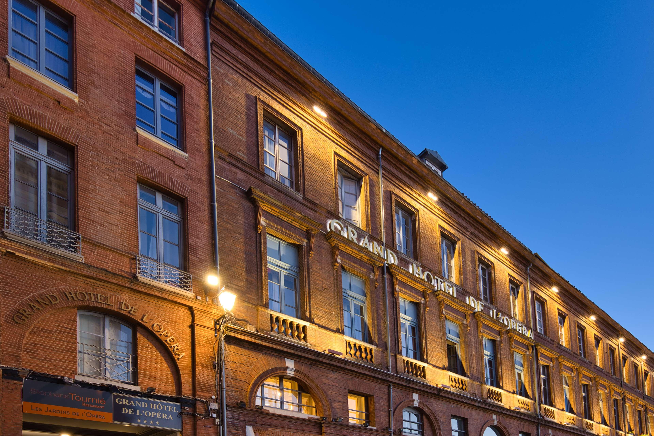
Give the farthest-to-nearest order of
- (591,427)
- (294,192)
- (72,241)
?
(591,427)
(294,192)
(72,241)

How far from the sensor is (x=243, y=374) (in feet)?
53.8

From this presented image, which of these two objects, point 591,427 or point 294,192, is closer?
point 294,192

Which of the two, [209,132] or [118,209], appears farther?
[209,132]

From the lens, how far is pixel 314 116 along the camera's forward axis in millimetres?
21797

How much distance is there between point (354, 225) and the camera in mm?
22250

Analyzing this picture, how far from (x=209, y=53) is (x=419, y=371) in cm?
1223

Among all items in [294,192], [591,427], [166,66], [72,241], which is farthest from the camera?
[591,427]

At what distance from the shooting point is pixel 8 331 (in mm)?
11898

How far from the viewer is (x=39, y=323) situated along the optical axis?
1251 centimetres

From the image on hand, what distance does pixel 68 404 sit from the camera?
40.8 ft

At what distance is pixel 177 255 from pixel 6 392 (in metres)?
5.17

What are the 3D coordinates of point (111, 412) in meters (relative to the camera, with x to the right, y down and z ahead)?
(-3.96, 3.57, 13.08)

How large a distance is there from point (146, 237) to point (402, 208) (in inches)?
497

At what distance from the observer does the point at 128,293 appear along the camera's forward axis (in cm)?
1414

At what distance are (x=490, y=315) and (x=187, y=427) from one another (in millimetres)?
17736

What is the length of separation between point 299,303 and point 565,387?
2176 centimetres

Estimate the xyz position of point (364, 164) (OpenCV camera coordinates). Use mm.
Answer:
(1250, -1788, 23938)

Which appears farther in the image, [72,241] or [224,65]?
[224,65]

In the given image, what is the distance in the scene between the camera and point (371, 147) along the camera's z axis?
2438cm

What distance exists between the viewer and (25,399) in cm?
1189

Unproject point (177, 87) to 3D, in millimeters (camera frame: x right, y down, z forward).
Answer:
(-3622, -3149, 17234)

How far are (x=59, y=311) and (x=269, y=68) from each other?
996 centimetres
